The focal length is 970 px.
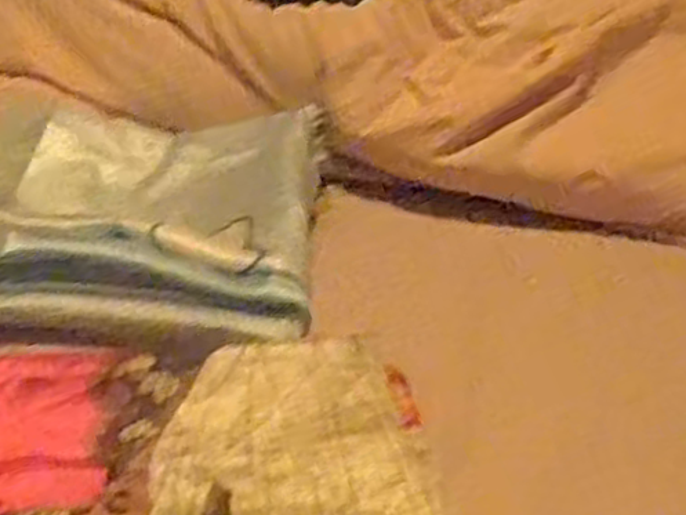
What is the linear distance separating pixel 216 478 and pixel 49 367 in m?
0.143

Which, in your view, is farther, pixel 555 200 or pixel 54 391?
pixel 555 200

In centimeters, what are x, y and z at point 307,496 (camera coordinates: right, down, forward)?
(-2.1, 13.7, 57.0)

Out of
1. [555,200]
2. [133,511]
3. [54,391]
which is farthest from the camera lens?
[555,200]

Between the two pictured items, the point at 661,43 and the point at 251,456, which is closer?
the point at 251,456

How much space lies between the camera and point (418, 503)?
1.842 ft

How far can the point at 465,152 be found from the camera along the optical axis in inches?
34.17

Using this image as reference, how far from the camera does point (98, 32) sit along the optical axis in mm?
931

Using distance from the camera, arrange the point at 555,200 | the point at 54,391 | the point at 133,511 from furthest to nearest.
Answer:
1. the point at 555,200
2. the point at 54,391
3. the point at 133,511

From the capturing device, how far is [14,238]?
715 millimetres

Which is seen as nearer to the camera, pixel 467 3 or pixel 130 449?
pixel 130 449

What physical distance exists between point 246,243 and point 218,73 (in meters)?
0.233

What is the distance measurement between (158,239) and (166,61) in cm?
25.5

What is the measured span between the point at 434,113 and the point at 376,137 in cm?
5.5

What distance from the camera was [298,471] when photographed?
0.586 metres

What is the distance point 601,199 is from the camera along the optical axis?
84.6 cm

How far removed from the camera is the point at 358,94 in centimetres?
88.0

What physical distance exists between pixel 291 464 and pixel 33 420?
0.166 m

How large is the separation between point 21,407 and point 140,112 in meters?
0.383

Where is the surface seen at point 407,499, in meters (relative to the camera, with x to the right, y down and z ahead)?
(0.035, 0.136, 0.564)

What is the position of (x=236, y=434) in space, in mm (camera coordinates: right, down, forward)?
(-67, 110, 611)

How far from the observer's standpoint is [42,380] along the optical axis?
63.0 cm

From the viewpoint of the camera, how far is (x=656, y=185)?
82.7 centimetres
